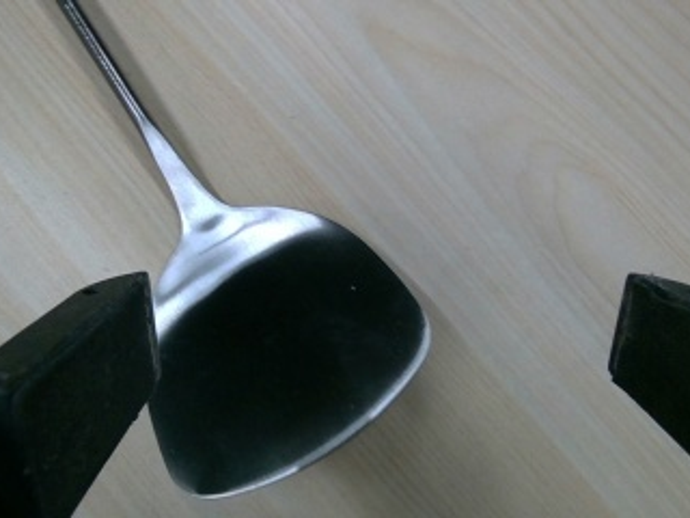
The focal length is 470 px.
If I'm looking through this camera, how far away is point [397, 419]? 15.4 cm
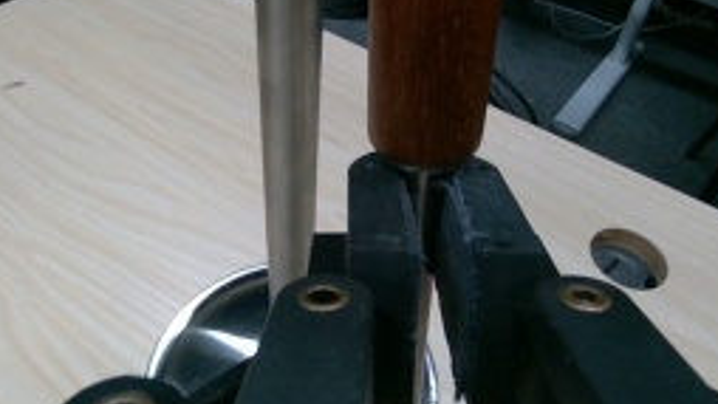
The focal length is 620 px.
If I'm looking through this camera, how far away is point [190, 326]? 33.6 cm
